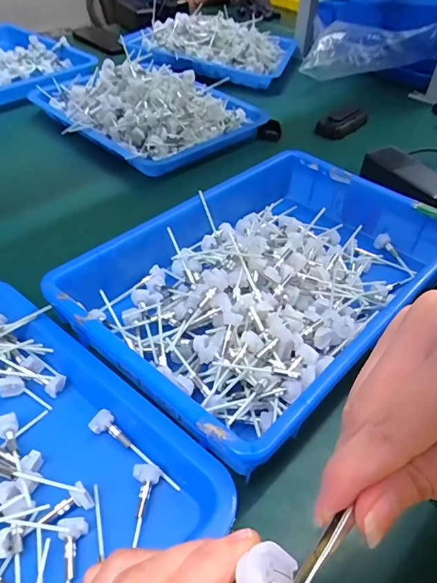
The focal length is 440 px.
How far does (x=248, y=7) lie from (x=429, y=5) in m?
0.522

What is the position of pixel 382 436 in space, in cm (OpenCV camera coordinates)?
(5.1, 4.5, 13.1)

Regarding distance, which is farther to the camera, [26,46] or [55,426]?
[26,46]

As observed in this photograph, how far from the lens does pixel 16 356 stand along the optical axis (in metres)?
0.373

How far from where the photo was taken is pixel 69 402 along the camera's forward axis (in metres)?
0.350

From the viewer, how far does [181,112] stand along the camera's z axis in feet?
2.126

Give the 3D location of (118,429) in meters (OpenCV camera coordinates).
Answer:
(-0.076, 0.104, 0.323)

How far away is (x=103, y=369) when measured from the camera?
1.125 ft

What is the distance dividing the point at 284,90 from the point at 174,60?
8.32 inches

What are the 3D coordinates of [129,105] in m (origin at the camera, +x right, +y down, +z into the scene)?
(-0.124, -0.257, 0.645)

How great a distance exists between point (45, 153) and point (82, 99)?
10.9cm

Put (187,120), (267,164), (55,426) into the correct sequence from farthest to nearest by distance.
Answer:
(187,120), (267,164), (55,426)

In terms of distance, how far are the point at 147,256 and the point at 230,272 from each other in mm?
105

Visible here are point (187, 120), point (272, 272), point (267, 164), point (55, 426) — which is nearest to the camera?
point (55, 426)

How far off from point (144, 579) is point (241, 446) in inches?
5.74

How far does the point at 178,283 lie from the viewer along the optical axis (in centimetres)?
43.0

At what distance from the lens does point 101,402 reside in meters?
0.350

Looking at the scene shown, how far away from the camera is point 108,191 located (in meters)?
0.602

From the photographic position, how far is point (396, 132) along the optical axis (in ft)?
2.811

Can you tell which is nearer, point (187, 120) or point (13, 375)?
point (13, 375)

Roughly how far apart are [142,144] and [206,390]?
42.1 cm

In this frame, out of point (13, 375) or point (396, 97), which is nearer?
point (13, 375)

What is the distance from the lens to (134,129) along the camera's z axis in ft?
2.076
